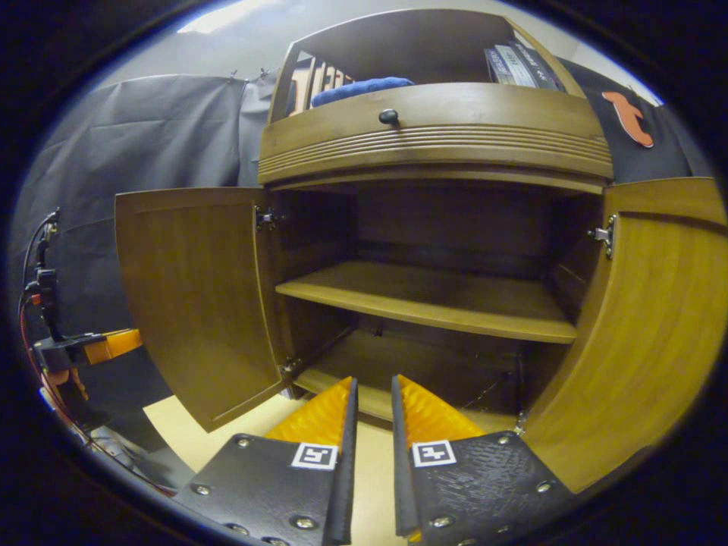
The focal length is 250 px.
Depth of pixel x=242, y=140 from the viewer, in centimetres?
about 71.2 centimetres
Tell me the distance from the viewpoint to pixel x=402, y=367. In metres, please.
about 0.590 metres
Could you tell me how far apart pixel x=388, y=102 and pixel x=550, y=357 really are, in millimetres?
about 518 millimetres
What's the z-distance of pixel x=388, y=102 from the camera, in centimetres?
about 24.7 centimetres
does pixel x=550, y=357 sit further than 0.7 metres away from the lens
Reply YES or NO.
NO
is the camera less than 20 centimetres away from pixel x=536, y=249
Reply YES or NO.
NO
